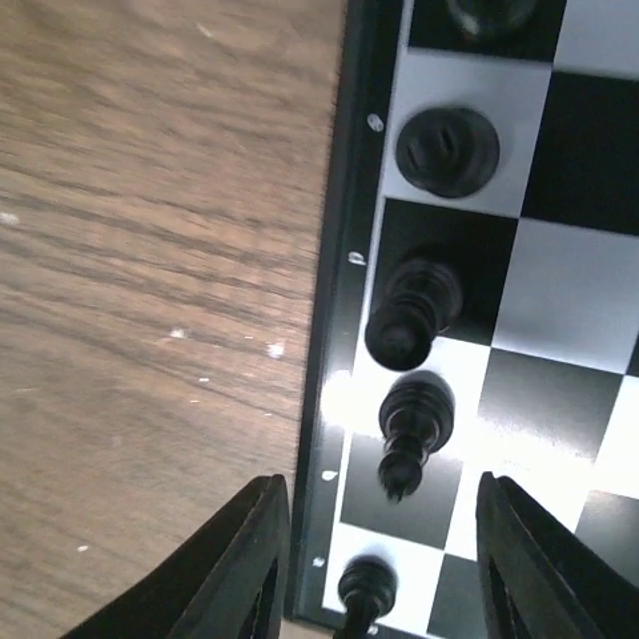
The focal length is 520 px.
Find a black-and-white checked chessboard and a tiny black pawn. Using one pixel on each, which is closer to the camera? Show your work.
Black-and-white checked chessboard: at (622, 362), depth ≈ 12.1 cm
Tiny black pawn: at (368, 582), depth ≈ 15.0 cm
Compare the depths: 12.1 < 15.0
Closer to the camera: black-and-white checked chessboard
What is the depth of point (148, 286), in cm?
16.4
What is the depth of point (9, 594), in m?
0.222
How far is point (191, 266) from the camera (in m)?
0.158
